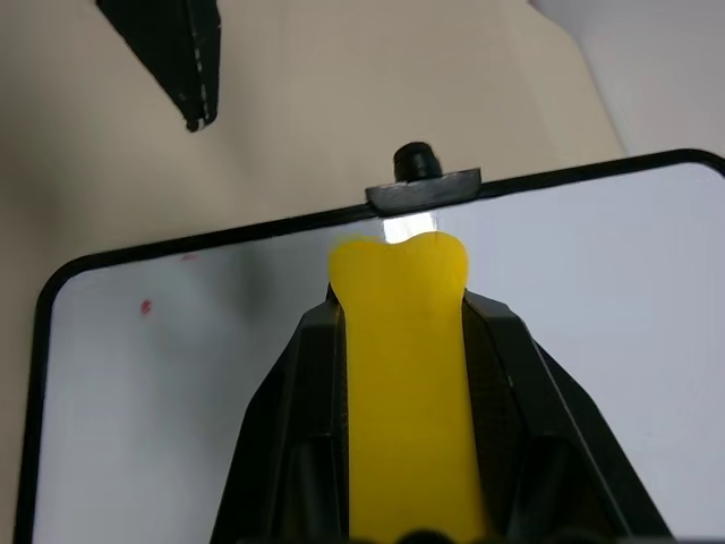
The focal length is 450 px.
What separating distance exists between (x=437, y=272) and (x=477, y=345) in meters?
0.022

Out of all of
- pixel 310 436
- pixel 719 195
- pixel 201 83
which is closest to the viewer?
pixel 310 436

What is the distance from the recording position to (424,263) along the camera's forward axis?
100 millimetres

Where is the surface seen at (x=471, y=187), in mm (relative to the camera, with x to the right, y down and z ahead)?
(32, -23, 123)

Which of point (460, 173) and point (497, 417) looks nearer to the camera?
point (497, 417)

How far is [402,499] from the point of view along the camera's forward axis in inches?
2.99

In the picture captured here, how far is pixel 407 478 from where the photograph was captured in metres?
0.077

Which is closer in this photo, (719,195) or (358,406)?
(358,406)

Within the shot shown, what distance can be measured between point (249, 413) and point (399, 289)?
40 millimetres

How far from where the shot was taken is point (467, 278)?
0.356ft

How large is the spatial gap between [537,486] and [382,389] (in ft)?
0.101

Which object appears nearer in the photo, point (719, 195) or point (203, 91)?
point (203, 91)

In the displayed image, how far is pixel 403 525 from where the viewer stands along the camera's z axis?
0.075 m

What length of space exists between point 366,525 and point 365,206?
8.5cm

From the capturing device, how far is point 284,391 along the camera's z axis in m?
0.070

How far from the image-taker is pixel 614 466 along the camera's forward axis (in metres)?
0.060

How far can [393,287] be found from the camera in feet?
0.312

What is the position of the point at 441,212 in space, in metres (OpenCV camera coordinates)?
(0.023, -0.016, 0.124)

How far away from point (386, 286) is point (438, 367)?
0.066 ft

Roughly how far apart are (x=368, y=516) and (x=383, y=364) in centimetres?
2.6

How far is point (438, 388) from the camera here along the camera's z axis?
0.276 feet

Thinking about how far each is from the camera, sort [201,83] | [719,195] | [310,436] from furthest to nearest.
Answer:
[719,195] > [201,83] > [310,436]

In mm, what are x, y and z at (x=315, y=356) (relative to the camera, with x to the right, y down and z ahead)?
(-7, 15, 77)
